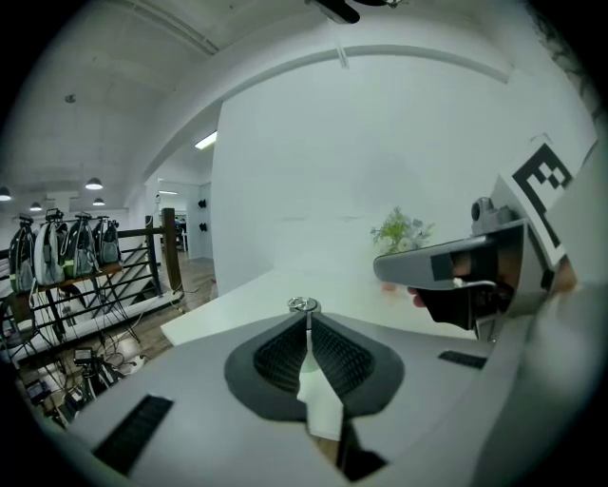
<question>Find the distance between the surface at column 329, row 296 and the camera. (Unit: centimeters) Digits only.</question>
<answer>51.0</answer>
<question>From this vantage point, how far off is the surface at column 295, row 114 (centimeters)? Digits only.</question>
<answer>65.5</answer>
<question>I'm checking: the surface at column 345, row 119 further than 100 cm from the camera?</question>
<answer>Nope.</answer>
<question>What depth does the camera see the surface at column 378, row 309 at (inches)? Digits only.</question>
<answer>16.2</answer>
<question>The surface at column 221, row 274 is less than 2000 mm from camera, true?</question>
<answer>Yep.</answer>
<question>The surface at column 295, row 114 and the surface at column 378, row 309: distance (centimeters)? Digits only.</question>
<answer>102.0</answer>
